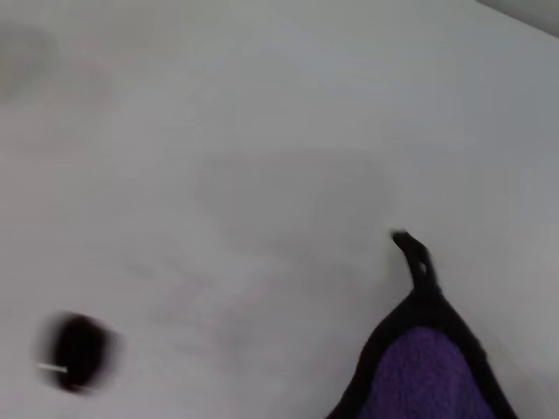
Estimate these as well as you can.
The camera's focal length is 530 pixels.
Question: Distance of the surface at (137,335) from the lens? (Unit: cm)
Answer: Approximately 27.6 centimeters.

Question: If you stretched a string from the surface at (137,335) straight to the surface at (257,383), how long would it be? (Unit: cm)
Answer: Approximately 6.8 centimeters.

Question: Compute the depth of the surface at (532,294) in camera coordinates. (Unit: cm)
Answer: Approximately 26.9 centimeters.

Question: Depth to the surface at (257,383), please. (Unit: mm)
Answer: Approximately 259 millimeters.

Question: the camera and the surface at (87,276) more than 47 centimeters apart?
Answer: No.

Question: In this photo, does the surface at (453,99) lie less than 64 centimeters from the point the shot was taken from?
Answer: Yes.

